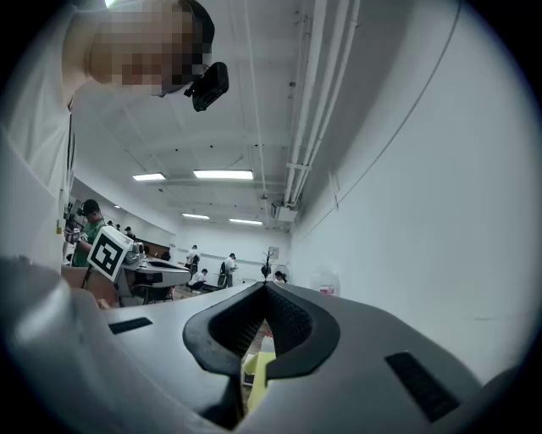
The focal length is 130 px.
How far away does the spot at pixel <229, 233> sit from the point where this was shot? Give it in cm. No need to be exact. Roughly 531cm.
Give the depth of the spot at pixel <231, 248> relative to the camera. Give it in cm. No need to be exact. Maybe 512cm.
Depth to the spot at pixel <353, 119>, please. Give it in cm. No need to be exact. Roughly 111cm.
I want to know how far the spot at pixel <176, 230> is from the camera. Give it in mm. Looks like 5068mm.
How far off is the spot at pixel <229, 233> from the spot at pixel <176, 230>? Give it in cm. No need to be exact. Roughly 257cm.
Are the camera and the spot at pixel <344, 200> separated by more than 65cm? Yes.
